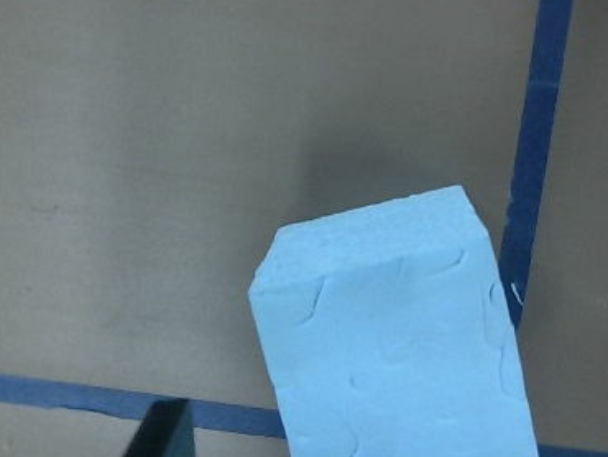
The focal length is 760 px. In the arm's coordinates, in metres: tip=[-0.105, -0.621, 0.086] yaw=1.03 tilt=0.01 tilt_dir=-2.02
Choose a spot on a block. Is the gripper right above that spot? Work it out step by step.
Block: at (386, 337)
Spot straight below the gripper: (414, 368)
Error right in the picture ≈ -0.007 m
Error up in the picture ≈ 0.008 m
Picture right, in the arm's axes = (cos(yaw), sin(yaw)) = (cos(1.03), sin(1.03)) = (0.515, 0.857)
Picture up, in the arm's axes = (-sin(yaw), cos(yaw)) = (-0.857, 0.515)
Move = error right × picture right + error up × picture up = -0.007 × (0.515, 0.857) + 0.008 × (-0.857, 0.515) = (-0.010, -0.002) m
Goal = tip + move = (-0.105, -0.621) + (-0.010, -0.002) = (-0.115, -0.623) m
Length of the move = √((-0.010)² + (-0.002)²) = 0.010 m
Lined up (within 0.02 m)? 0.010 < 0.02, so yes
